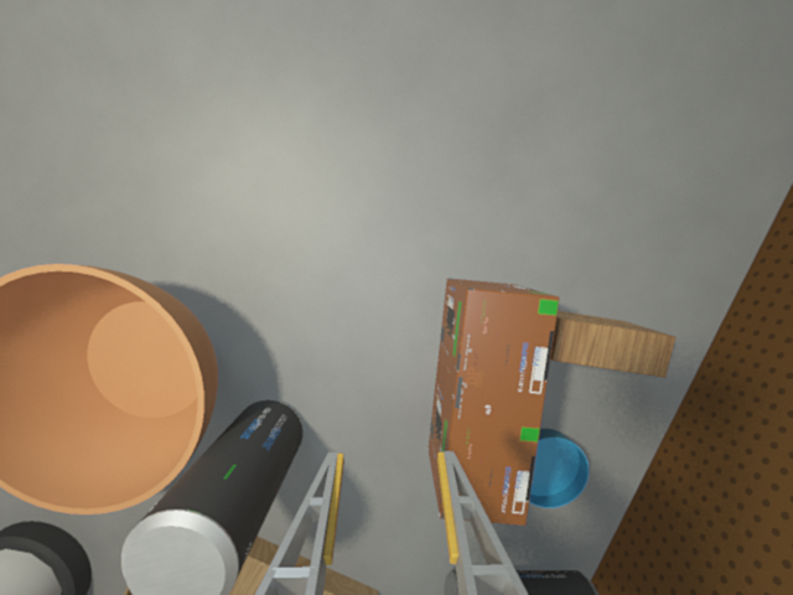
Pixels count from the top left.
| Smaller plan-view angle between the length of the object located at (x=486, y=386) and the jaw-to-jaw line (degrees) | 85° |
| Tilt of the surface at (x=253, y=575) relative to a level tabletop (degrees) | 0° |
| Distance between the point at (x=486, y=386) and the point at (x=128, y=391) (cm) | 27 cm |
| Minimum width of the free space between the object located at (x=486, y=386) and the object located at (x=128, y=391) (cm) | 14 cm |
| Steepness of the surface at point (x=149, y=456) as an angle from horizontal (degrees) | 66° |
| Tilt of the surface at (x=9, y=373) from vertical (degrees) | 20° |
